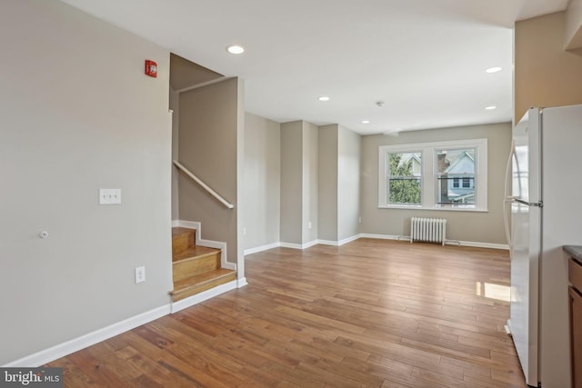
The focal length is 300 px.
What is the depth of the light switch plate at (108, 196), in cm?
238.7
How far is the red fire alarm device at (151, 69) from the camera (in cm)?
265.0
